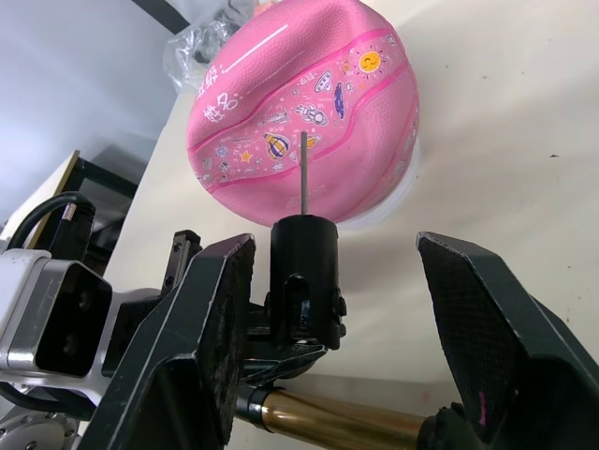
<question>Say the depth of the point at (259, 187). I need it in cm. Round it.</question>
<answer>27 centimeters</answer>
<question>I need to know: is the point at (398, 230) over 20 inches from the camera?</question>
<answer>no</answer>
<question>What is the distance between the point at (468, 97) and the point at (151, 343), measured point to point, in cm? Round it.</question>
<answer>29 centimeters</answer>
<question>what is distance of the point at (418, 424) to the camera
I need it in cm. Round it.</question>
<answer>19 centimeters</answer>
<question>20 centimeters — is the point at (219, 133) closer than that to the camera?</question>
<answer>no</answer>
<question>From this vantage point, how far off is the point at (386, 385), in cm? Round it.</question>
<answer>23 centimeters</answer>
